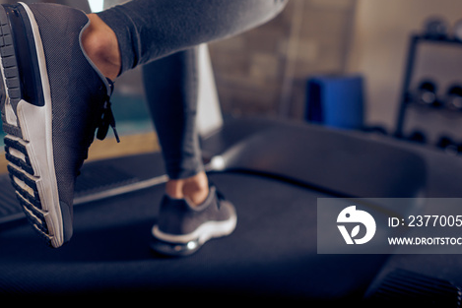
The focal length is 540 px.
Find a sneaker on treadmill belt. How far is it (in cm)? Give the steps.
Position in the image: (45, 105)
Edge pixels: (35, 5), (59, 245)
Size in the image = √((59 − 35)² + (245 − 5)²) = 241 px
Real size ≈ 25.0 cm
Distance from the camera = focal length × real size / size in the image = 540 × 25.0 / 241 = 56.0 cm
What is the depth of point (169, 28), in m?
0.55
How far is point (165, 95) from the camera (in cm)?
70.2
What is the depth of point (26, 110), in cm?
54.8
